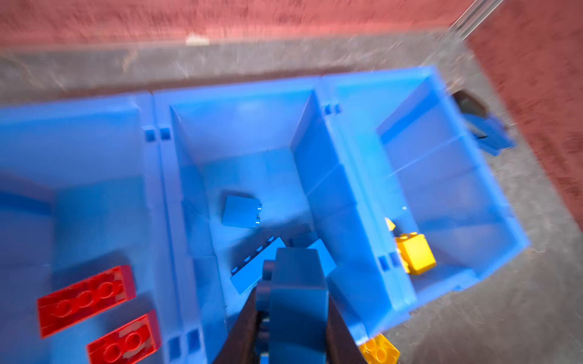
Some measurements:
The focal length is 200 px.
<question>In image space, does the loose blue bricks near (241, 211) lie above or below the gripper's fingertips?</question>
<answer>Above.</answer>
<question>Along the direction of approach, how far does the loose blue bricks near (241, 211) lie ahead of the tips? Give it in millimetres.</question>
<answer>137 millimeters.</answer>
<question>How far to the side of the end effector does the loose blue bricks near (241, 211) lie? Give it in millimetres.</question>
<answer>Left by 57 millimeters.</answer>
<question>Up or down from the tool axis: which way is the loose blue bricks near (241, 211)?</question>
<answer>Down.</answer>
